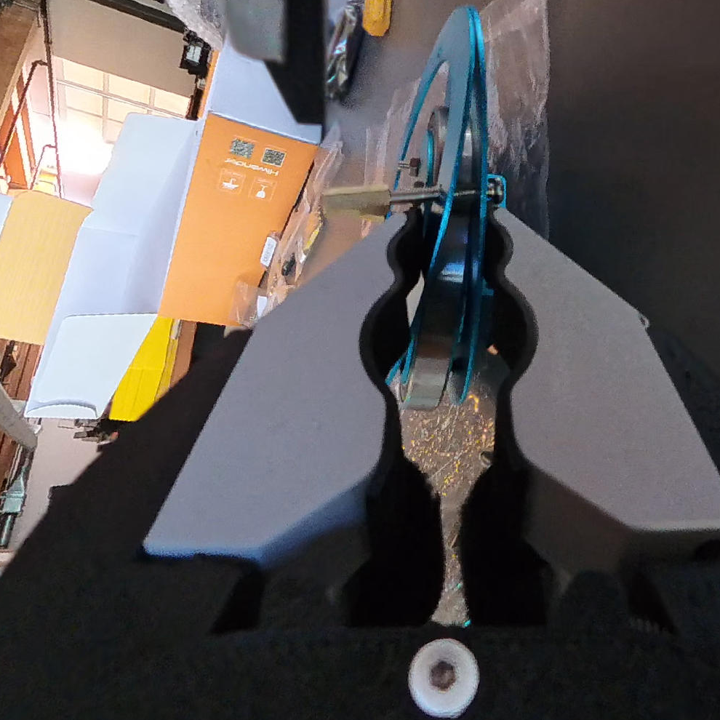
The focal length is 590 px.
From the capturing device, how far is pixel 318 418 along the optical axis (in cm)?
8.3

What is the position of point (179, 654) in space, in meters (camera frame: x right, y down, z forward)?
(-0.015, 0.026, 0.062)

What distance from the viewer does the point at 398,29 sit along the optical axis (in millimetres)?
336

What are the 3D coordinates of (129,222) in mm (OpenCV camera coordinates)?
(-366, -235, 1015)

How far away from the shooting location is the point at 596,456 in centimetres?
7.3

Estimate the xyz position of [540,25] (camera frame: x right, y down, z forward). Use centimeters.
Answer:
(6.5, -12.2, 19.0)

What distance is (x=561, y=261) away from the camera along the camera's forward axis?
10.6 centimetres

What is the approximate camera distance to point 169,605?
0.219 ft

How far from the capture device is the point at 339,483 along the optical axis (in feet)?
0.244

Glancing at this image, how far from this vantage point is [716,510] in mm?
65

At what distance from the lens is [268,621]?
6.5 cm

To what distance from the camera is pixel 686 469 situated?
6.9 cm
